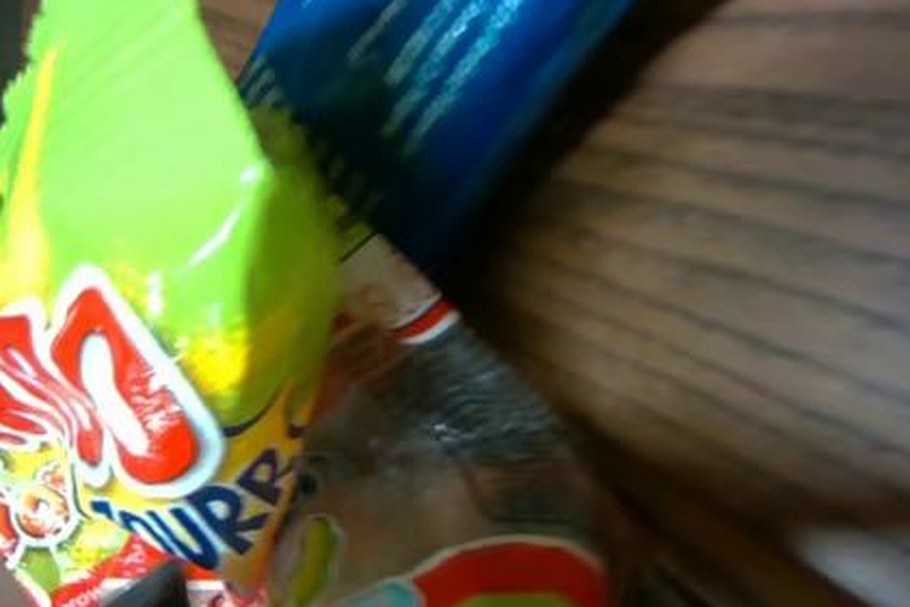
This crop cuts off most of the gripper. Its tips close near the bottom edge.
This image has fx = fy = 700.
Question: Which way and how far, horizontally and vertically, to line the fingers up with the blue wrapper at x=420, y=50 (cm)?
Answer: right by 0.2; up by 6.8

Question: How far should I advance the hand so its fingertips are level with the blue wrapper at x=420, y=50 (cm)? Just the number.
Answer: 1.8

